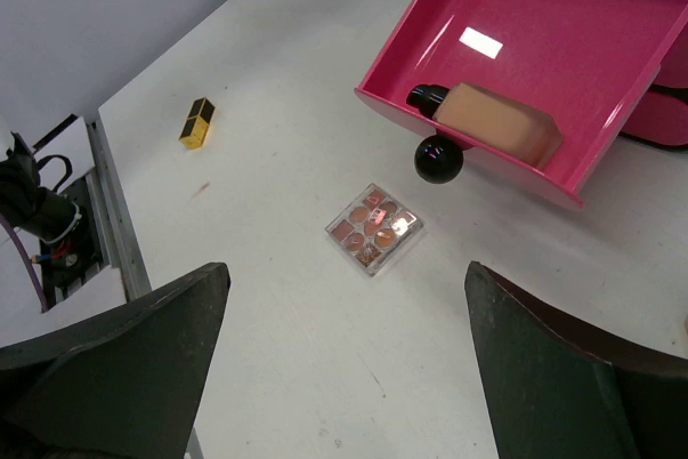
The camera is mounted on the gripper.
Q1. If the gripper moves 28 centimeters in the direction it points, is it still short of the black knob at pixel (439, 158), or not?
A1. no

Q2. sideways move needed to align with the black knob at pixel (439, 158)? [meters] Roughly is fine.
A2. right by 0.05 meters

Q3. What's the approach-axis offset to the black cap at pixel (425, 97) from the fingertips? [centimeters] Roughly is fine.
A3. 17 centimeters

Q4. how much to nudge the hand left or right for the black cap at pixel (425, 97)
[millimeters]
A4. right by 44 millimeters

